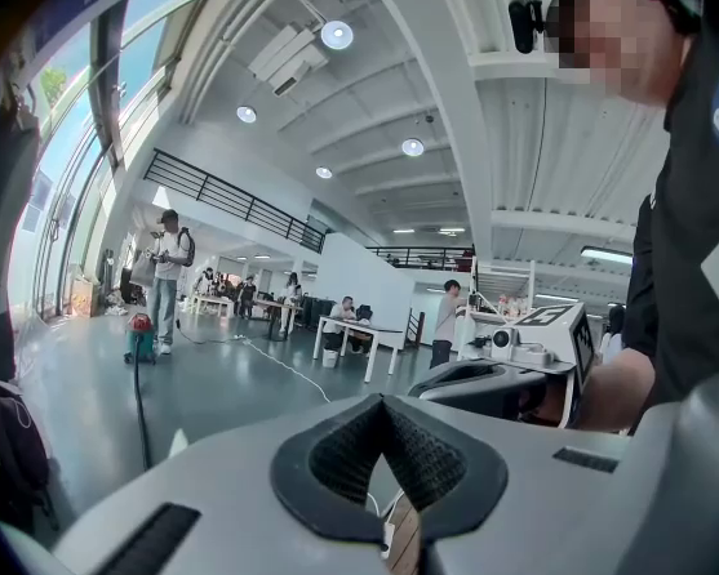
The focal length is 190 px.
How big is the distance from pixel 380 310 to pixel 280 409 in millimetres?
4370

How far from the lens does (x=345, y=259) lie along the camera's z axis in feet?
22.339

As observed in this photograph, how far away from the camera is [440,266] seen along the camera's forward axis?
6.790m

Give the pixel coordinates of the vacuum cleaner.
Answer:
[140,338]

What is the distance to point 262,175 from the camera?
18.674 ft

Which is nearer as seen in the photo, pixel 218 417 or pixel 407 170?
pixel 218 417

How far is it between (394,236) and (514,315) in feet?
32.571

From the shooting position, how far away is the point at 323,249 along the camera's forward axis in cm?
756.6

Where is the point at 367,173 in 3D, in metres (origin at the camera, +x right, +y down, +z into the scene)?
(0.234, -4.499, 7.144)

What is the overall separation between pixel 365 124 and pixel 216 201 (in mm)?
4843

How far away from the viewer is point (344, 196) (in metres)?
8.323

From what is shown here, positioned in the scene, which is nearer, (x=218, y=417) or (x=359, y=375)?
(x=218, y=417)

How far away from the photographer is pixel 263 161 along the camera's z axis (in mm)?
5591

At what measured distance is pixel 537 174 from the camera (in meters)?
1.390

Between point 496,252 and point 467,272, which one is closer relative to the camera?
point 496,252

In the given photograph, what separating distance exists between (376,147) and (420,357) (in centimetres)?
674.2

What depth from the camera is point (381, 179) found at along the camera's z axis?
7.331 m

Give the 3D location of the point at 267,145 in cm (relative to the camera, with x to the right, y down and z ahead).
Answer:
(-309.3, -471.7, 549.4)
